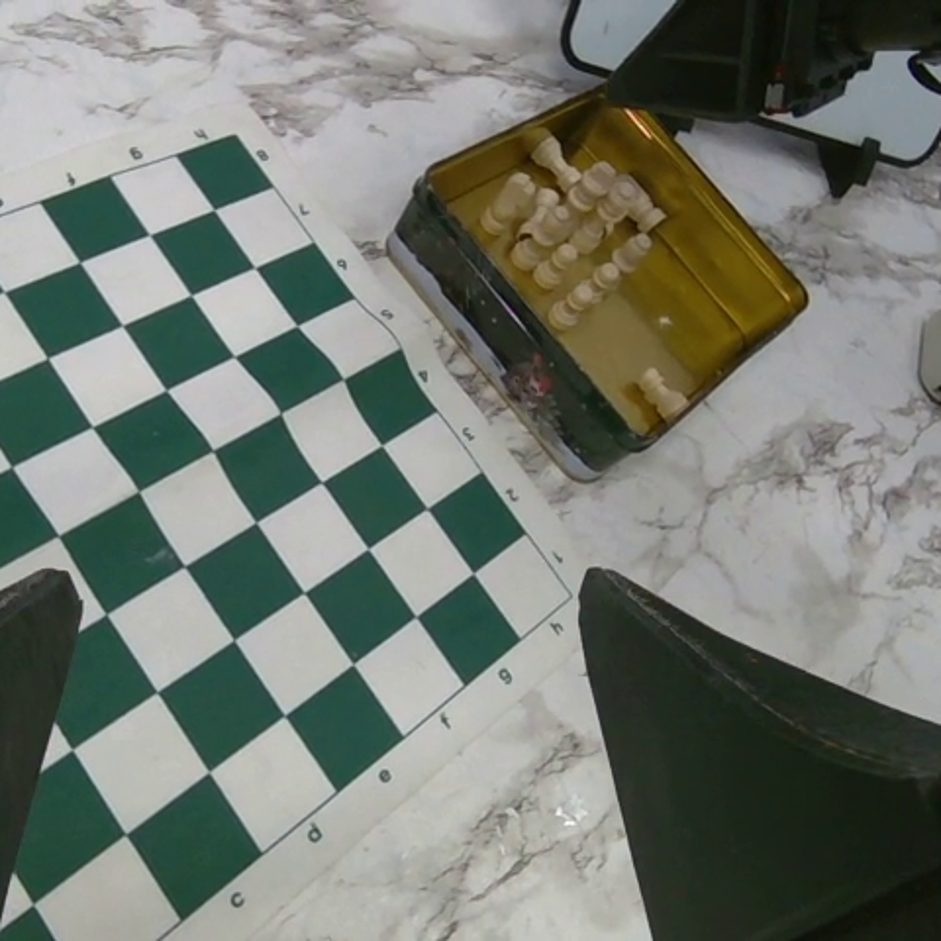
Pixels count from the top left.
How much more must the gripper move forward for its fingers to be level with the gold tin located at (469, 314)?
0.258 meters ahead.

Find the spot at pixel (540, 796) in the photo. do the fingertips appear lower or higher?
The fingertips are higher in the photo.

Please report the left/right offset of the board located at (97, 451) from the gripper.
Roughly 0.106 meters to the left.

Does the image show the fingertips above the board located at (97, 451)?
No.

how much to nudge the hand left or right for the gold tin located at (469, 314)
Best guess: 0.061 meters to the right.

